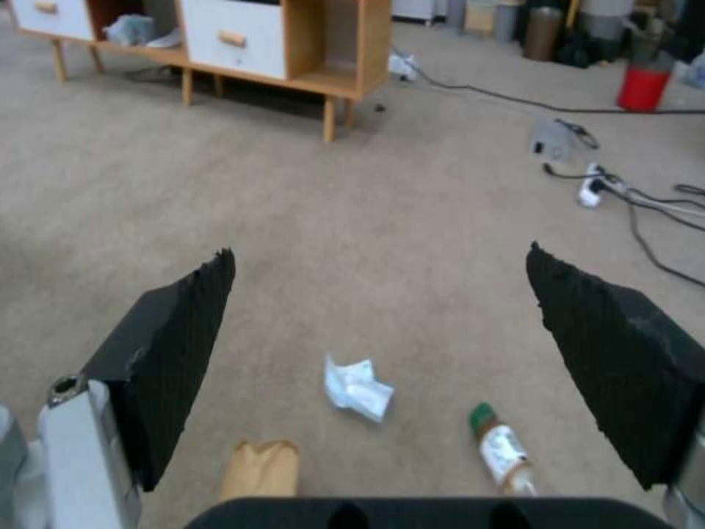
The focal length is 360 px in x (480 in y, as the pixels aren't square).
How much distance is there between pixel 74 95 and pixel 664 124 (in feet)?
9.058

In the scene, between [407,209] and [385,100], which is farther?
[385,100]

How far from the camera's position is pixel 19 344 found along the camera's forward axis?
25.32 inches

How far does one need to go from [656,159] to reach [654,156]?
3.0cm

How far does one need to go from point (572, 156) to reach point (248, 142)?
4.024ft

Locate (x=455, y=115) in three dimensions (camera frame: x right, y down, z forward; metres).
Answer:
(0.467, -0.504, 1.643)

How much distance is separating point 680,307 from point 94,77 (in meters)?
2.440

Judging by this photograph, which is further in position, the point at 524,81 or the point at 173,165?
the point at 524,81

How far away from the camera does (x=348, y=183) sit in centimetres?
113.0

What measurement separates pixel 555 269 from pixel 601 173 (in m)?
1.316

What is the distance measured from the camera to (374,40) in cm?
123.4

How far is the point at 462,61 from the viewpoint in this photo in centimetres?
250.7

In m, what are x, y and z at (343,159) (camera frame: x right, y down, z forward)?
(-0.037, -0.272, 1.262)

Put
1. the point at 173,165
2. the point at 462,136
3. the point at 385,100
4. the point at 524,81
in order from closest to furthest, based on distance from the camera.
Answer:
the point at 173,165 → the point at 462,136 → the point at 385,100 → the point at 524,81

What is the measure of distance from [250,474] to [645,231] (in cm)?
114.6

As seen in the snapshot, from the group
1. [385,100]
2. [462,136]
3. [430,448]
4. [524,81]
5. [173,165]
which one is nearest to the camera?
[430,448]

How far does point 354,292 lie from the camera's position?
30.69 inches

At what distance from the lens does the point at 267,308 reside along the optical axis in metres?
0.732

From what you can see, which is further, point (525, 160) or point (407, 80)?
point (407, 80)

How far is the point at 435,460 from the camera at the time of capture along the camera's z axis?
1.747ft

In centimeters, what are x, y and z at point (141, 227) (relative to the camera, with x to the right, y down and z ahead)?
(-54.5, -6.7, 91.5)

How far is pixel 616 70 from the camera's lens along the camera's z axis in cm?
246.7

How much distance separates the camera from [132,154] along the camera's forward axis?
1220mm
